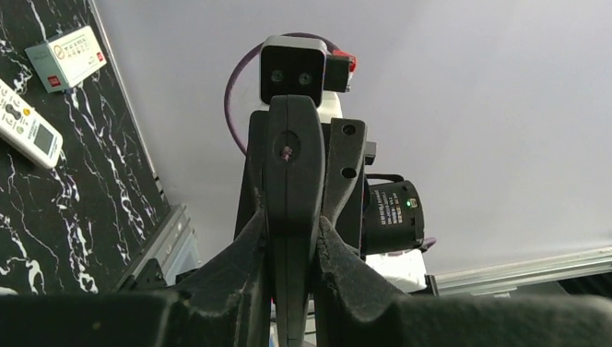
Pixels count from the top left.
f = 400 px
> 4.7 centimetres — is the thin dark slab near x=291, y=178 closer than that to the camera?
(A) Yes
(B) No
B
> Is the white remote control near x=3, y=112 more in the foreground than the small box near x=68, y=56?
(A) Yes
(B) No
A
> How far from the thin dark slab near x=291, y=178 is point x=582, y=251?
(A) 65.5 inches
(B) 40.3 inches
B
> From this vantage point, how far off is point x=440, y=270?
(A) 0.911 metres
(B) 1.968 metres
A
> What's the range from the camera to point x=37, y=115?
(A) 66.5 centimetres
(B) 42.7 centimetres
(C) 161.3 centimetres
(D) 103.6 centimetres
B
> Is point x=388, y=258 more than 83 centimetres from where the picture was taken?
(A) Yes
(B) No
B
